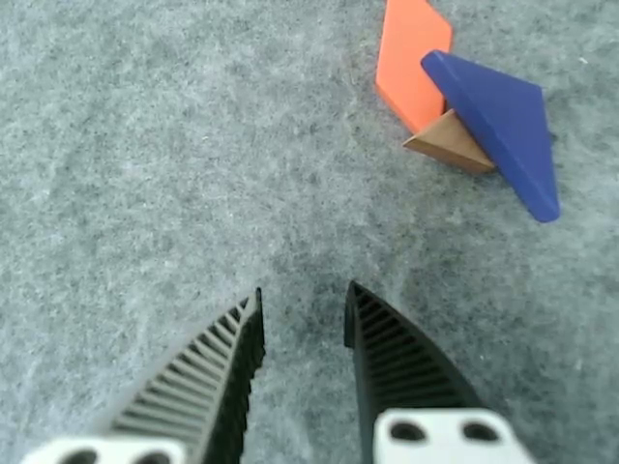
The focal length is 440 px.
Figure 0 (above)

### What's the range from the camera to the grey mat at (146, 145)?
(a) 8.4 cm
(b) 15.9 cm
(b) 15.9 cm

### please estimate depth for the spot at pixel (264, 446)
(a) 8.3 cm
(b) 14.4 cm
(b) 14.4 cm

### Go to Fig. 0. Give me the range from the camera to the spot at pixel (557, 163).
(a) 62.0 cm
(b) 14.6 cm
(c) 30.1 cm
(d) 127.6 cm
(b) 14.6 cm

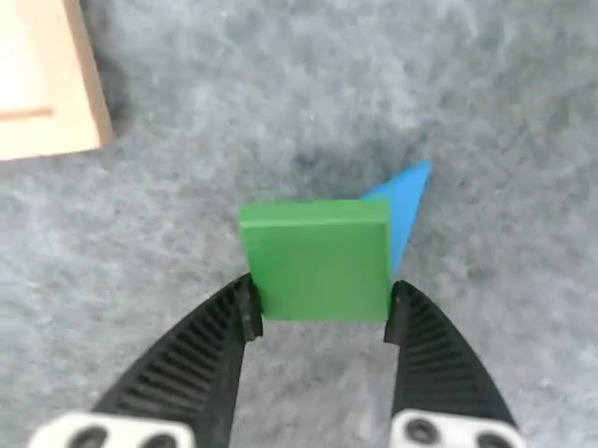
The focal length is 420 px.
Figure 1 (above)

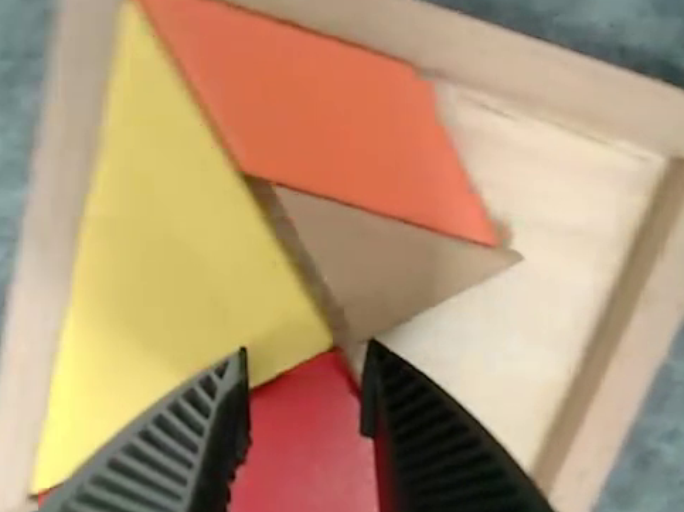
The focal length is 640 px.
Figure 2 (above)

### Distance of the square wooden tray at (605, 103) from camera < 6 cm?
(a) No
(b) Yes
(a) No

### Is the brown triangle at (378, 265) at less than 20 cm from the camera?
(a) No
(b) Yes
(b) Yes

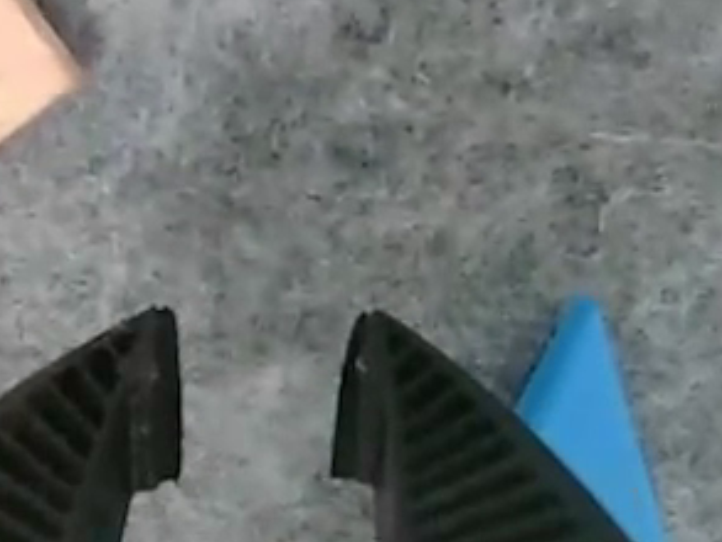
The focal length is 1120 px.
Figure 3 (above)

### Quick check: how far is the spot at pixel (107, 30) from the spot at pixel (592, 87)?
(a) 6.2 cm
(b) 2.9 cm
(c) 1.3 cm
(a) 6.2 cm

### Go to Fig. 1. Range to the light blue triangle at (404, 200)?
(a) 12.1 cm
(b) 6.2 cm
(a) 12.1 cm

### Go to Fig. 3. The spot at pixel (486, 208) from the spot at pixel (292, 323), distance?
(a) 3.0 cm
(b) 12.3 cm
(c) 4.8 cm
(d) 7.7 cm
(a) 3.0 cm

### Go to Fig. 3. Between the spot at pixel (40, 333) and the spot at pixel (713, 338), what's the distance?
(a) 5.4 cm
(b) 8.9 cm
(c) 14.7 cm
(b) 8.9 cm

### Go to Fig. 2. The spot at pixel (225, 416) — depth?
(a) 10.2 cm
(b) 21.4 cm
(a) 10.2 cm

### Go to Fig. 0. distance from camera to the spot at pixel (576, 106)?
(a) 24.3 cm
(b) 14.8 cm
(b) 14.8 cm

